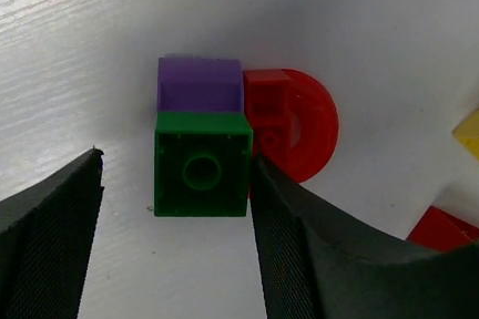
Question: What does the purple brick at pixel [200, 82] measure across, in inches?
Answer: 1.2 inches

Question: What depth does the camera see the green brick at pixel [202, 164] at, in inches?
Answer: 5.8 inches

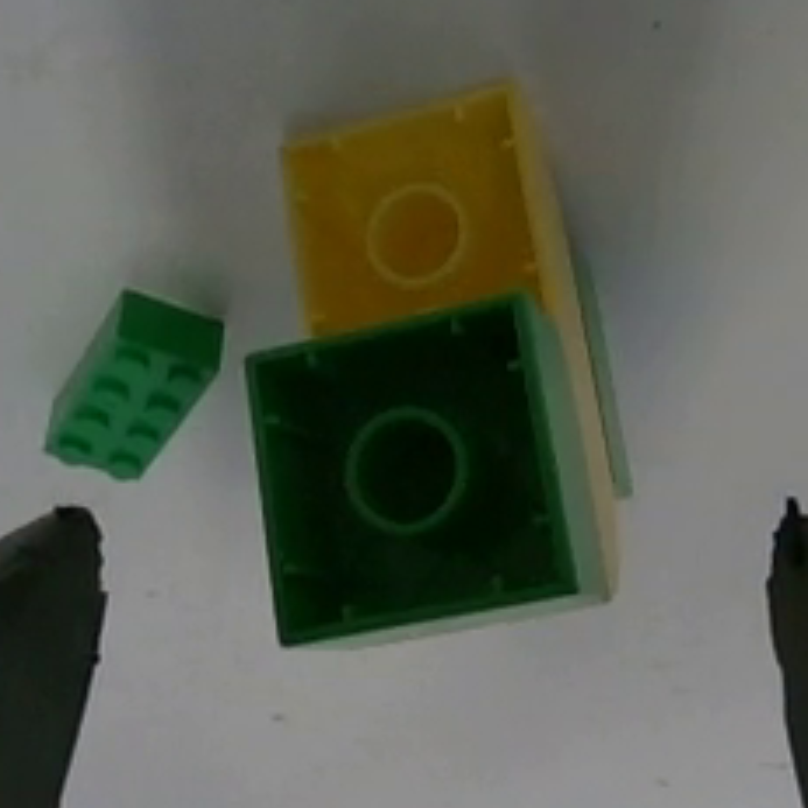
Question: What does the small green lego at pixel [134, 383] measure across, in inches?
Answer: 0.7 inches

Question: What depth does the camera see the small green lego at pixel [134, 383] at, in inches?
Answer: 7.8 inches

